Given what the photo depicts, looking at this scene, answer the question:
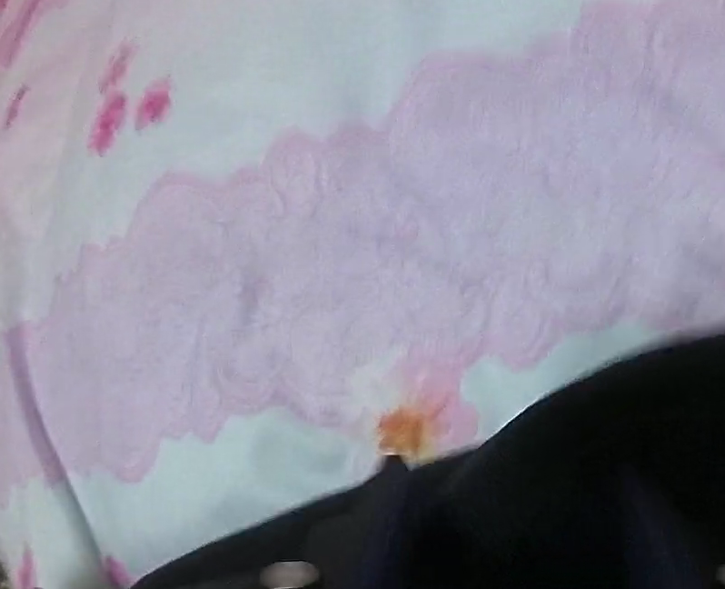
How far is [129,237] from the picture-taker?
0.961 ft

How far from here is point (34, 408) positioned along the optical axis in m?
0.372

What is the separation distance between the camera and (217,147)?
270 mm

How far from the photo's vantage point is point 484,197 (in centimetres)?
20.5

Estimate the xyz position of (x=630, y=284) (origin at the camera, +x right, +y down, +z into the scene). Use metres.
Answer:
(0.089, -0.004, 0.173)

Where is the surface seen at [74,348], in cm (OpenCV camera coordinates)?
(-19.0, 3.1, 32.8)

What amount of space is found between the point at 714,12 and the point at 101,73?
0.392 meters

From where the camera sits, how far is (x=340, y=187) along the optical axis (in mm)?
238

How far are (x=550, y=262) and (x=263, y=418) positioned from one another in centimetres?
13.9

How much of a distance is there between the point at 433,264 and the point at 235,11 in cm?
19.9

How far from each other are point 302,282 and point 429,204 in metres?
0.064

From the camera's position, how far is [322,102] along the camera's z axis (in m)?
0.247

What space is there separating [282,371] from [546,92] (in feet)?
0.514

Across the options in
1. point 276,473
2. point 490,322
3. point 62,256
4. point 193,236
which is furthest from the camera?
point 62,256

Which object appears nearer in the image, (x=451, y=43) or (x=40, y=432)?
(x=451, y=43)

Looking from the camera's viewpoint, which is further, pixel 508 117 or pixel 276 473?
pixel 276 473

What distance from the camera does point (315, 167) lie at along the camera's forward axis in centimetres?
24.5

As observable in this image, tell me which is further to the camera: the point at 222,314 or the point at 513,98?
the point at 222,314

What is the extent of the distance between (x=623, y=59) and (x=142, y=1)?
0.355 meters

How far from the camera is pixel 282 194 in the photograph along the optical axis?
25.1cm

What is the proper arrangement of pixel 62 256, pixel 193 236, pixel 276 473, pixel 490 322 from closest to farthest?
pixel 490 322 → pixel 276 473 → pixel 193 236 → pixel 62 256

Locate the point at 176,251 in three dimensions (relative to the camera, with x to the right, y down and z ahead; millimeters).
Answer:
(-95, -22, 274)

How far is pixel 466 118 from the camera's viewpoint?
21.1 cm
